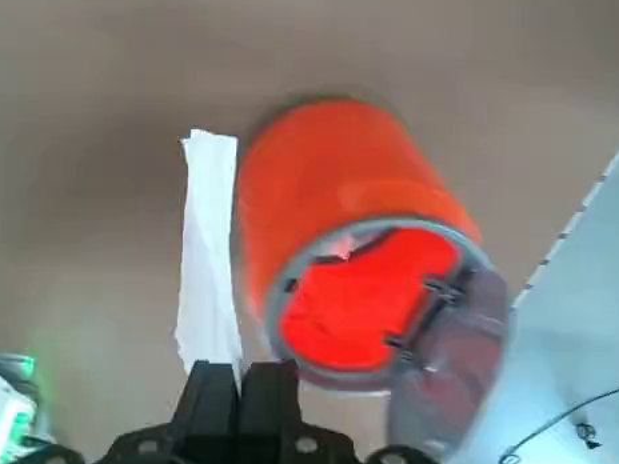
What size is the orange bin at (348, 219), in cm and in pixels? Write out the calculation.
Real size ≈ 21.5 cm
Edges: (262, 133), (410, 334)
Size in pixels = √((410 - 262)² + (334 - 133)²) = 250 px
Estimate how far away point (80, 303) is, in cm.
58.6
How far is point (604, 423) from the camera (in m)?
2.156
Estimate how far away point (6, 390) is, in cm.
62.1
